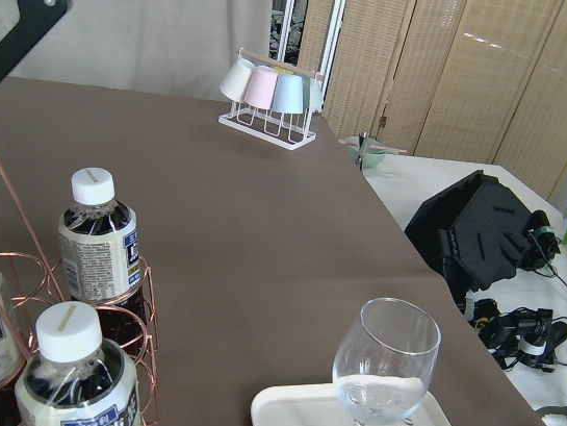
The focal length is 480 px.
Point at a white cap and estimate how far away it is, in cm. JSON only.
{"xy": [67, 327], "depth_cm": 26.8}
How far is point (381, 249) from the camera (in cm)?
85.7
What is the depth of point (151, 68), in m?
1.886
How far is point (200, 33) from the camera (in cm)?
185.0
